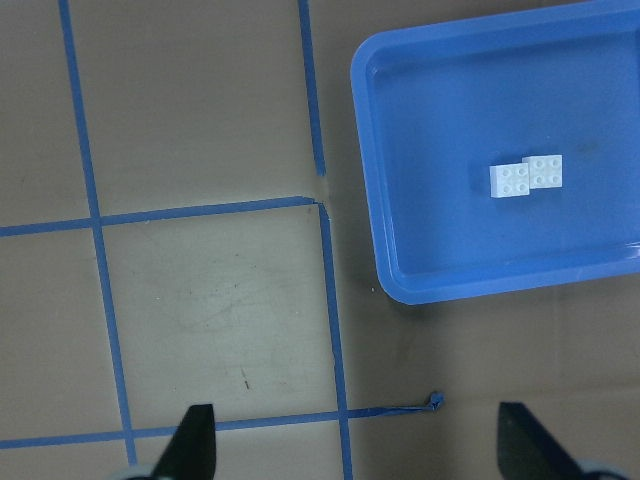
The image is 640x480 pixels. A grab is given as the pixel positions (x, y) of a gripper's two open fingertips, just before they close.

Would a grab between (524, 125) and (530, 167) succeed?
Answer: No

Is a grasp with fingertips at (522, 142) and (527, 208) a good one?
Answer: Yes

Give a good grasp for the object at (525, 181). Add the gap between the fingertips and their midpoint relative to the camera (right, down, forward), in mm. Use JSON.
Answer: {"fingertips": [[519, 147], [523, 204]], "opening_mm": 58, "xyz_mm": [204, -68, 477]}

